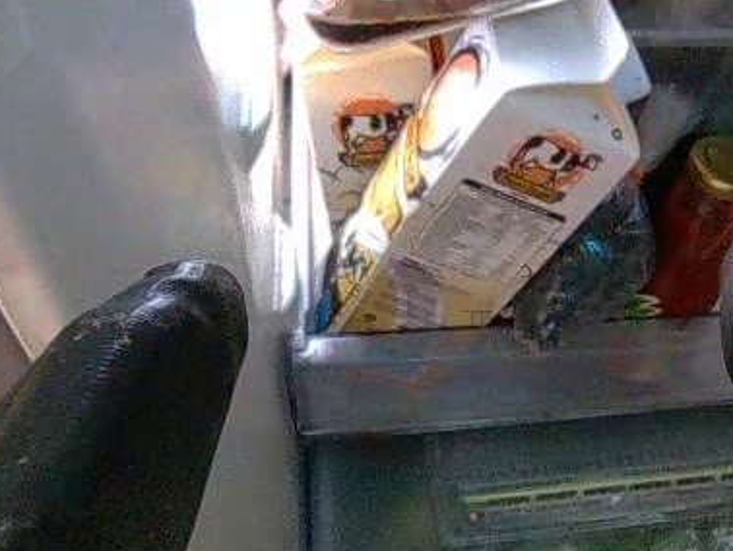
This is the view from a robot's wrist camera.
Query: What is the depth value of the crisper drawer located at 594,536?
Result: Roughly 0.446 meters from the viewpoint.
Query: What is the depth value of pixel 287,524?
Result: Roughly 0.414 meters from the viewpoint.
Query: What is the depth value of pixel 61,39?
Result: Roughly 0.146 meters from the viewpoint.
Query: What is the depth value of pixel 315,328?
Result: Roughly 0.396 meters from the viewpoint.
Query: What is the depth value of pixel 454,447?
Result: Roughly 0.472 meters from the viewpoint.
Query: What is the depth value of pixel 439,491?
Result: Roughly 0.460 meters from the viewpoint.
